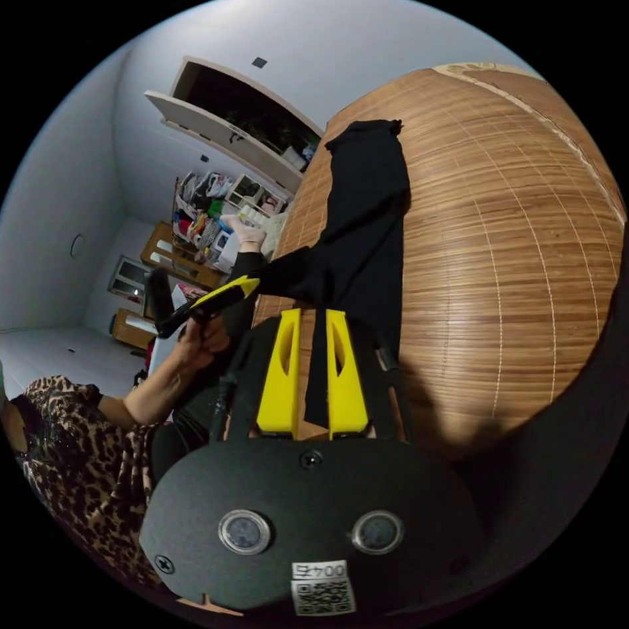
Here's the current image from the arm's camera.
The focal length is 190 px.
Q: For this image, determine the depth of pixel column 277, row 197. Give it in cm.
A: around 224.7 cm
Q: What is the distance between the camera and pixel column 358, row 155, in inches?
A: around 15.4 in
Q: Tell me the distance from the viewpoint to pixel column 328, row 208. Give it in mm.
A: around 409 mm
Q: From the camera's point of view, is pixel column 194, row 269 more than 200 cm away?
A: yes
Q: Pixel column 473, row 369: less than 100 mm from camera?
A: no
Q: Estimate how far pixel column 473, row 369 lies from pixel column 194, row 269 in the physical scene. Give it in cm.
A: around 479.7 cm
